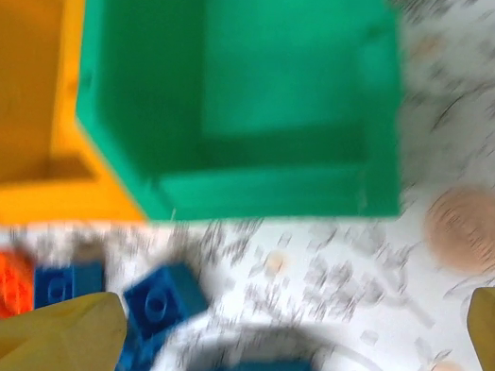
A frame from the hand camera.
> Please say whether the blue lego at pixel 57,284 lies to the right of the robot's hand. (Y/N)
N
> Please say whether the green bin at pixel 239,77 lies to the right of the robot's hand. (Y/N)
N
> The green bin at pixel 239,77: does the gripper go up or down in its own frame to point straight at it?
up
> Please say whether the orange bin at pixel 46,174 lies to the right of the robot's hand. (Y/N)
N
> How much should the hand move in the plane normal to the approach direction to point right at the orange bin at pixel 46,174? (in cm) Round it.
17 left; 4 down
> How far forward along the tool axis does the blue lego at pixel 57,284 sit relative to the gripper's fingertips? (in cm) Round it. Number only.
9
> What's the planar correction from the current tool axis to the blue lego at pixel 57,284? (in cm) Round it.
14 left; 8 down
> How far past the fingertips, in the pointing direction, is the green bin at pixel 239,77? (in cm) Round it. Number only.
14
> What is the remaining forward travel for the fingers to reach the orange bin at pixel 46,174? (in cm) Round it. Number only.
15
